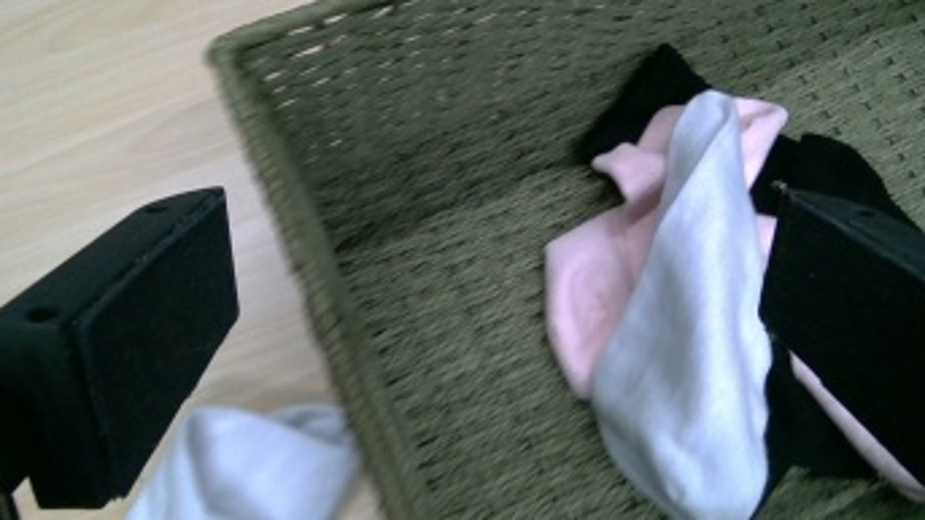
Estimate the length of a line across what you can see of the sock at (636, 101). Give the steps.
True size ≈ 6.4 cm
Edges: (579, 143), (685, 66)
Size in the image = √((685 - 579)² + (143 - 66)²) = 131 px
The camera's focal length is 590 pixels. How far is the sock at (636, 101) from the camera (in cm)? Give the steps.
Distance from the camera = focal length · true size / size in the image = 590 · 6.4 / 131 = 28.8 cm
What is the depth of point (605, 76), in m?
0.296
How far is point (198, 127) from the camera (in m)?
0.281
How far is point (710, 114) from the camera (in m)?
0.245
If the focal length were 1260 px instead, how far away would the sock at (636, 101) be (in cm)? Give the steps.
Distance from the camera = focal length · true size / size in the image = 1260 · 6.4 / 131 = 61.6 cm
